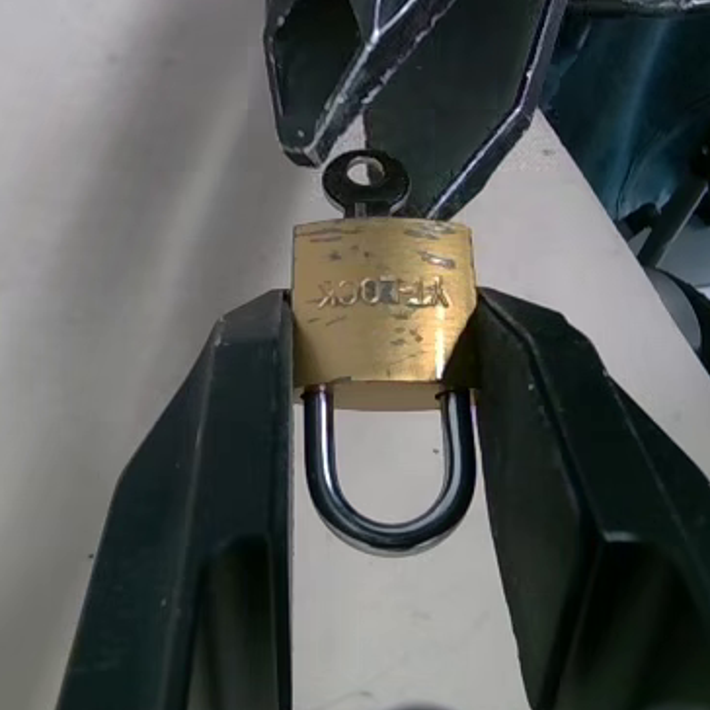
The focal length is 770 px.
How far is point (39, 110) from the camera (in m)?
0.212
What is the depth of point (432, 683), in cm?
15.5
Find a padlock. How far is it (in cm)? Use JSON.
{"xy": [381, 295], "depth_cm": 9.2}
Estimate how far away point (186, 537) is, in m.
0.062
